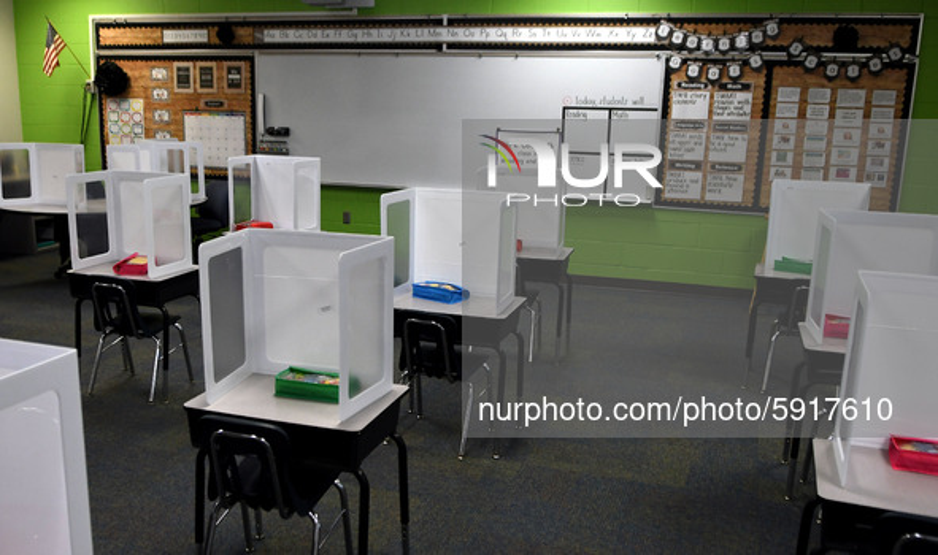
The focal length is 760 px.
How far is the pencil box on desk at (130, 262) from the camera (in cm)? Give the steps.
Edge pixels: (112, 267), (148, 267)
Real span ≈ 19.0 cm
Span in the image = 148 - 112 = 36 px
Depth = focal length × real span / span in the image = 760 × 19.0 / 36 = 401.1 cm
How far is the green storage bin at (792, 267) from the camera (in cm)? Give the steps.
Edge pixels: (774, 262), (812, 268)
Real span ≈ 21.7 cm
Span in the image = √((812 - 774)² + (268 - 262)²) = 38 px
Depth = focal length × real span / span in the image = 760 × 21.7 / 38 = 434.0 cm
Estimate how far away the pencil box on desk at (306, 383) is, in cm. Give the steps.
Edge pixels: (274, 380), (339, 388)
Real span ≈ 20.6 cm
Span in the image = √((339 - 274)² + (388 - 380)²) = 65 px
Depth = focal length × real span / span in the image = 760 × 20.6 / 65 = 240.9 cm
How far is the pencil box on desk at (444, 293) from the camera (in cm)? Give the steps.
Edge pixels: (412, 287), (468, 296)
Real span ≈ 27.6 cm
Span in the image = √((468 - 412)² + (296 - 287)²) = 57 px
Depth = focal length × real span / span in the image = 760 × 27.6 / 57 = 368.0 cm
